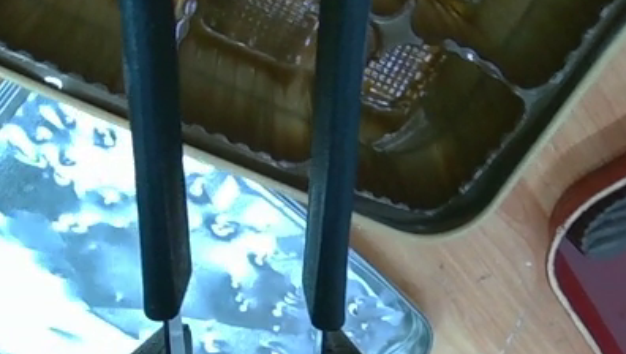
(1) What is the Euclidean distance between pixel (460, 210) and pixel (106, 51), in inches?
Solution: roughly 4.0 in
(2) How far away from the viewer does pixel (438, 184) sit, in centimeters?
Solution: Roughly 19.3 cm.
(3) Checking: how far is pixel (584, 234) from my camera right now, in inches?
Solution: About 9.4 in.
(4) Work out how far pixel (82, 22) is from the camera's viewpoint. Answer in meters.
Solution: It's about 0.177 m away.
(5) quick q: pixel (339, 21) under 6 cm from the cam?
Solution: Nope
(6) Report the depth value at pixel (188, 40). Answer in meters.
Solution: It's about 0.196 m away.
